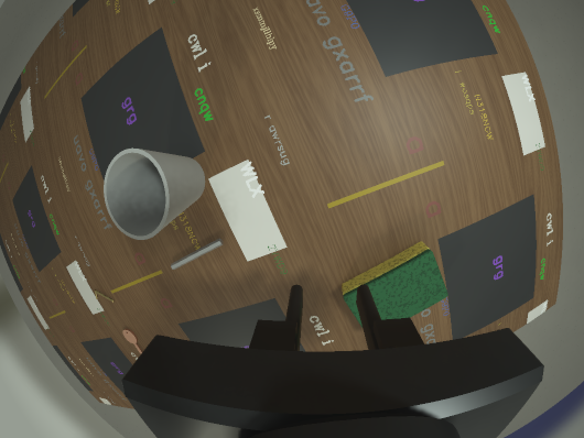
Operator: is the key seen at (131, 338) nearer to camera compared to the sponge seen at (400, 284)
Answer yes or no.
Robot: no
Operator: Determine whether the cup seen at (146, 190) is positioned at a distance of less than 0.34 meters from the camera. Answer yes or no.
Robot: yes
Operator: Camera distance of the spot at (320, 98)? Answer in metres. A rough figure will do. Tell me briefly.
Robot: About 0.20 meters.
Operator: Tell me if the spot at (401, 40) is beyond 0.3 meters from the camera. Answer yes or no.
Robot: no
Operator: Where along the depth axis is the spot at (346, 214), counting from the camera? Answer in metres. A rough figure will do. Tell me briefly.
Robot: Depth: 0.22 meters.
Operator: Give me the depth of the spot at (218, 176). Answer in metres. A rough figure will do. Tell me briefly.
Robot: 0.23 meters from the camera.
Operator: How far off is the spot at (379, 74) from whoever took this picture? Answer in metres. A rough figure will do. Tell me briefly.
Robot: I'd estimate 0.19 meters.
